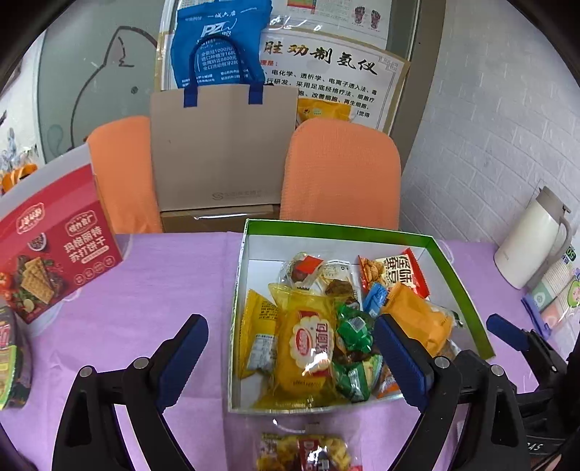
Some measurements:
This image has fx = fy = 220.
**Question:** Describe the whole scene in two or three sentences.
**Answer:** Packaged snacks sit in and around an open container on a table with a pale purple cover, and black gripper fingers reach in from the bottom of the view. Two orange chairs stand behind the table with a large paper-coloured bag between them. Further back are a blue bag, a poster with Chinese writing and a white brick wall.

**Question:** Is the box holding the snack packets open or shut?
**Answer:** Open

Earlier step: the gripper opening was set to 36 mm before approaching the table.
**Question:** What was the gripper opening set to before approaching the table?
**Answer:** 36 mm

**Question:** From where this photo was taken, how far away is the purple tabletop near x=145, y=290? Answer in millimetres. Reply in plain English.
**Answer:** Approximately 240 millimetres.

